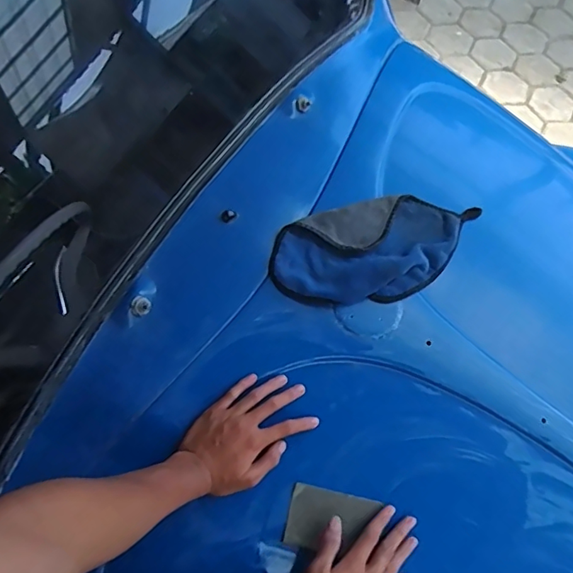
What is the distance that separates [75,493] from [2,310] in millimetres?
668

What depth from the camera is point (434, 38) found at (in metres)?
2.121

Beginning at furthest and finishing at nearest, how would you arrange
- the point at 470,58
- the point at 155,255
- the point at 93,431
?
the point at 470,58, the point at 155,255, the point at 93,431

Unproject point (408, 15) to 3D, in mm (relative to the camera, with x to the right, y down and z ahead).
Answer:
(524, -1167, 2146)

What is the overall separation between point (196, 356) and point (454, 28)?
2132 mm

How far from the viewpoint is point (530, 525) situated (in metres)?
0.626

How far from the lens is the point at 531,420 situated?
66.0 cm

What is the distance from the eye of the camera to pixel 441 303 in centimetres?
69.7

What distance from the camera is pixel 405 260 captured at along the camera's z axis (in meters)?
0.676

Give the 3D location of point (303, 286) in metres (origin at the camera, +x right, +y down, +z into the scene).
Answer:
(0.022, 0.000, 0.666)

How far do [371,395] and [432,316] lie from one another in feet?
0.459

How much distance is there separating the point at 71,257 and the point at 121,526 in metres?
0.546

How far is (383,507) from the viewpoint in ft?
1.982

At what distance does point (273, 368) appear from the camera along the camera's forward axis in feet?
2.080

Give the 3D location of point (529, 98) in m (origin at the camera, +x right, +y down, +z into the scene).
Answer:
(0.976, -0.754, 1.999)

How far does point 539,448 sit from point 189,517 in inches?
17.92

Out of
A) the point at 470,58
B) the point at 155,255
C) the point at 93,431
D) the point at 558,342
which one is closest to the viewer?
the point at 93,431

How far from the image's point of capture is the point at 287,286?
664mm

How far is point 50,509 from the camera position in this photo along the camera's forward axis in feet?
1.131

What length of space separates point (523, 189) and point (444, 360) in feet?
1.262

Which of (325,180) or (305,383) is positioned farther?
(325,180)

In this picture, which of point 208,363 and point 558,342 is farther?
point 558,342

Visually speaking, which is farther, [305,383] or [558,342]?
[558,342]
